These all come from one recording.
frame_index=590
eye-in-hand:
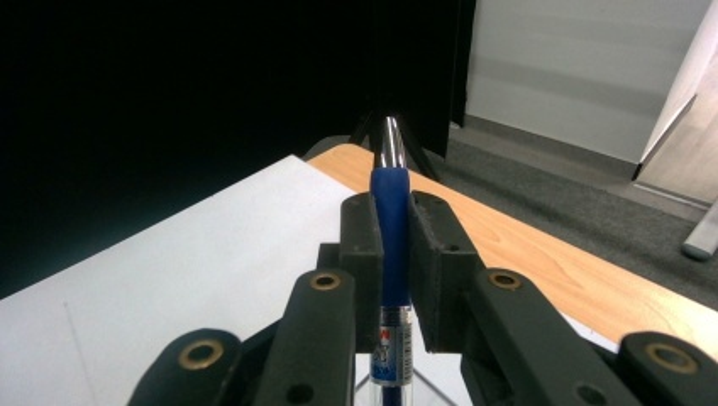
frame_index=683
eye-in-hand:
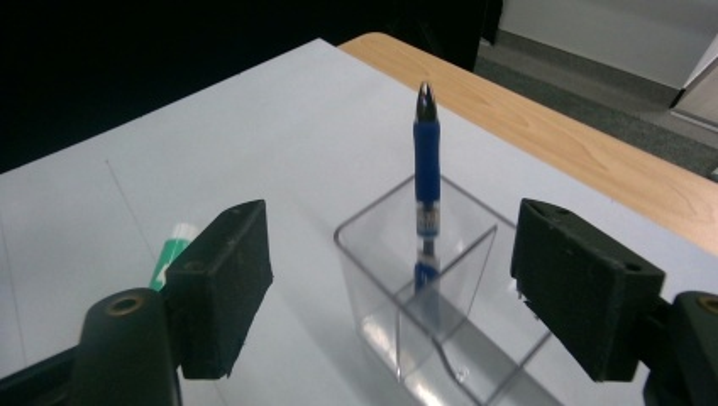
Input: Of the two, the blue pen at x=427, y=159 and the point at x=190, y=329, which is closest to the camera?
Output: The point at x=190, y=329, by the look of it.
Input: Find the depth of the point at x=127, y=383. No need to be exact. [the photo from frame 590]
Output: Somewhere near 0.3 meters.
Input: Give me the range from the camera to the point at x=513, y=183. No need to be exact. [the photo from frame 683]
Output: Close to 0.3 meters.
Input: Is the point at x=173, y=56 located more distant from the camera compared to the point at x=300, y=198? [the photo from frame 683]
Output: Yes
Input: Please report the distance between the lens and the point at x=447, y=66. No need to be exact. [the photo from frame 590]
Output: I'd say 1.2 meters.
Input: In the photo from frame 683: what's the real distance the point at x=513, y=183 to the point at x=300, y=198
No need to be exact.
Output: Approximately 0.2 meters.
